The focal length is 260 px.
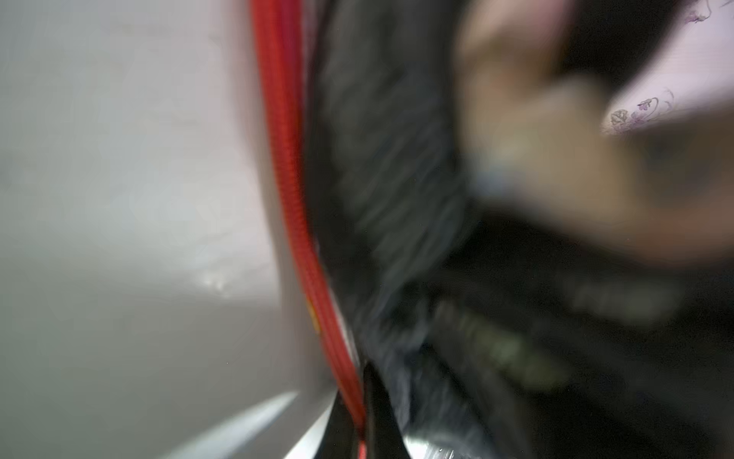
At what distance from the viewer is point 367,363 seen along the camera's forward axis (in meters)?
0.085

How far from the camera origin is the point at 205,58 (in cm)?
4.0

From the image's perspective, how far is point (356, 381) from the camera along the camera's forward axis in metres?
0.080

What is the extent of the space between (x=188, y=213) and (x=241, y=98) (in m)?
0.020

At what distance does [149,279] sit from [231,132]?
0.082 feet

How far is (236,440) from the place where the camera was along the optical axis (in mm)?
62

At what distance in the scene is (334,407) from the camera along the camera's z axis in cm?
7.1

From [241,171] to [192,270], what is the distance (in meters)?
0.018

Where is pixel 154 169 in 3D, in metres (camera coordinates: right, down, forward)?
(-0.031, -0.008, 0.038)

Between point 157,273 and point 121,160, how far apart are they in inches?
0.63

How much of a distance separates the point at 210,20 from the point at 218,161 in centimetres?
2.0

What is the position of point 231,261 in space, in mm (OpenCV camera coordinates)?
(-24, 6, 47)

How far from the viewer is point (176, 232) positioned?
0.131 ft

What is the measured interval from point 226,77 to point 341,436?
7.5cm

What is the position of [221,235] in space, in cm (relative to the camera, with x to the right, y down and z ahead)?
(-2.5, 0.1, 4.4)

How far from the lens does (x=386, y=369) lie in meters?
0.079

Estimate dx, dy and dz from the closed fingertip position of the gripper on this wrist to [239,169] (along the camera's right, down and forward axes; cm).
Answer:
(-2.2, -6.0, -5.0)

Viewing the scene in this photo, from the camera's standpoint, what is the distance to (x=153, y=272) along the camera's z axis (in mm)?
39

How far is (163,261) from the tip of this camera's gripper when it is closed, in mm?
78

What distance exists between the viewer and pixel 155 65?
3.7 cm
